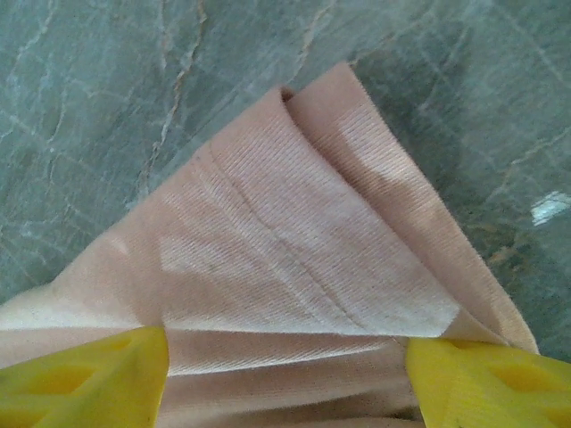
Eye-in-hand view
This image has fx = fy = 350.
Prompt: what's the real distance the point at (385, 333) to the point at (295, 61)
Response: ~6.5 cm

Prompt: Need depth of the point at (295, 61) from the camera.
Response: ~7.9 cm

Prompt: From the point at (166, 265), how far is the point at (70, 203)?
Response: ~4.7 cm

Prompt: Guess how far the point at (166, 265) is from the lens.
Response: ~8.8 cm

